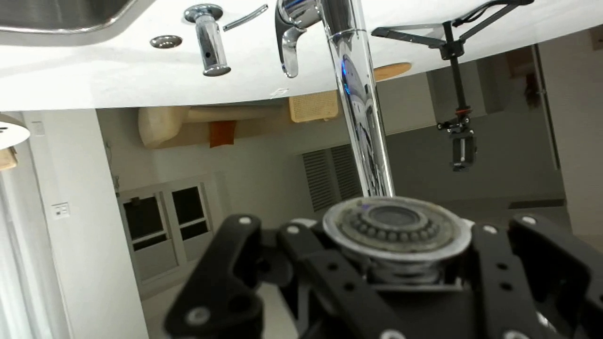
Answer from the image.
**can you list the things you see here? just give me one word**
faucet

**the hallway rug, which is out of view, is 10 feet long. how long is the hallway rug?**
the hallway rug is 10 feet long.

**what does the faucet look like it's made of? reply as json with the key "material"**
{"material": "metal"}

**For this image, determine the depth of pixel column 378, row 68.**
Around 1.135 metres

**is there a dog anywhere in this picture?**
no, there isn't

